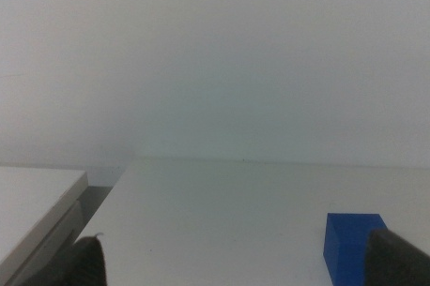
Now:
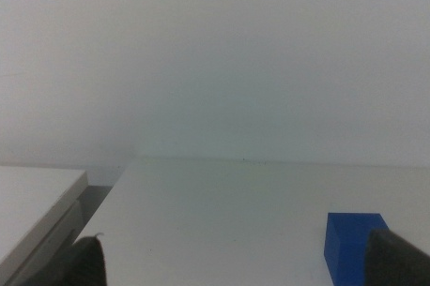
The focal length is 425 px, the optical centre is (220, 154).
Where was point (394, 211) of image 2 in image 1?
[394, 212]
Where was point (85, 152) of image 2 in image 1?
[85, 152]
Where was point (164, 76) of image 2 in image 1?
[164, 77]
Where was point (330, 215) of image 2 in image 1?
[329, 215]
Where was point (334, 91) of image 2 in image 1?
[334, 92]
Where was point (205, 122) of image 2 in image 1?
[205, 123]
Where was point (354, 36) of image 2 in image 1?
[353, 37]
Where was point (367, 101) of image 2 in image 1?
[366, 102]
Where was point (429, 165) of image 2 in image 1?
[428, 166]
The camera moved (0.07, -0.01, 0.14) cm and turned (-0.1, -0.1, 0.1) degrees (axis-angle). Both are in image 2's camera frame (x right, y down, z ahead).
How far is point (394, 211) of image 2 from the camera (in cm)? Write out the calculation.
In image 1: (394, 212)
Lens distortion: small
With the camera's turn undone = (394, 212) rotated by (0.1, 0.1, -0.1) degrees = (395, 211)
Shift in x = 395 − 394 = 1 px, too small to triangulate
Estimated depth ≈ 52.2 cm
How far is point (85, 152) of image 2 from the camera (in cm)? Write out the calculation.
In image 1: (85, 152)
Lens distortion: small
With the camera's turn undone = (85, 152) rotated by (0.1, 0.1, -0.1) degrees = (86, 151)
Shift in x = 86 − 85 = 1 px, too small to triangulate
Estimated depth ≈ 67.1 cm
